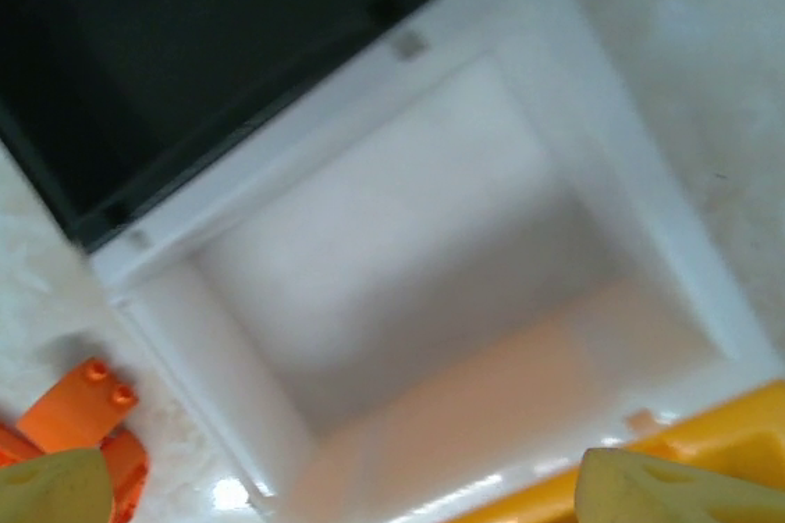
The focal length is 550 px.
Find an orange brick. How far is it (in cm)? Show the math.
Pixel: (91, 401)
Opposite edges: (52, 386), (104, 437)
Span in the image = sqrt((104 - 52)**2 + (437 - 386)**2) = 73 px
Actual span ~ 3.2 cm
Depth = focal length * actual span / span in the image = 550 * 3.2 / 73 = 24.1 cm
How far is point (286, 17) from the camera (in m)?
0.204
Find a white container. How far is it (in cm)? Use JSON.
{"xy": [425, 294], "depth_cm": 22.1}
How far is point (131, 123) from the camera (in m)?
0.225
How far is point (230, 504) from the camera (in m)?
0.266
